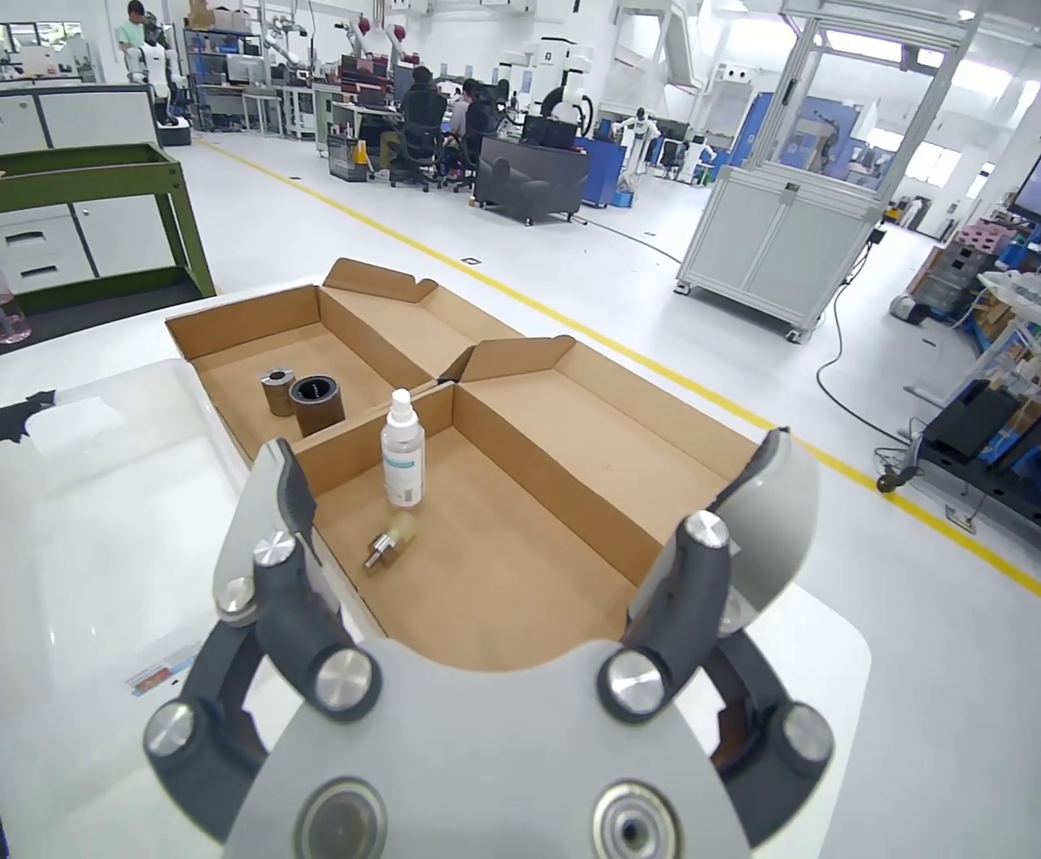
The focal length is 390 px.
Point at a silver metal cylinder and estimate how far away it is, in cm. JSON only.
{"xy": [276, 383], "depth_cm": 45.2}
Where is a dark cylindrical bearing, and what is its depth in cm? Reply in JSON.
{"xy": [315, 394], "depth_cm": 44.0}
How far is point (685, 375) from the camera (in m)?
1.821
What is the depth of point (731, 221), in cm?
215.2
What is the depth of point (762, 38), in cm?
408.5
